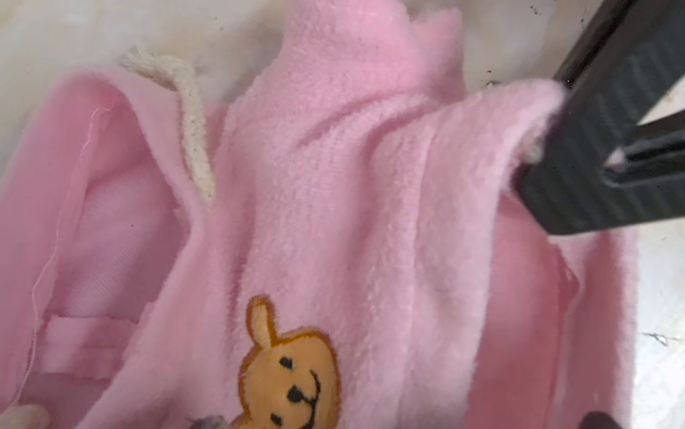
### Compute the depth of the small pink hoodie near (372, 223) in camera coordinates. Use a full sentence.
The small pink hoodie near (372, 223) appears at a camera distance of 10.3 cm.

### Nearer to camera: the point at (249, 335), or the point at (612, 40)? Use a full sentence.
Weighing the point at (249, 335) against the point at (612, 40) for camera distance, the nearer is the point at (612, 40).

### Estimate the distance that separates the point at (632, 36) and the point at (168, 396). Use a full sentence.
The real-world distance between the point at (632, 36) and the point at (168, 396) is approximately 11.8 cm.

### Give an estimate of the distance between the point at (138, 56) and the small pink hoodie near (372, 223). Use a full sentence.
The real-world distance between the point at (138, 56) and the small pink hoodie near (372, 223) is approximately 11.1 cm.

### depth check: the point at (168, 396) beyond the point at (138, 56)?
no

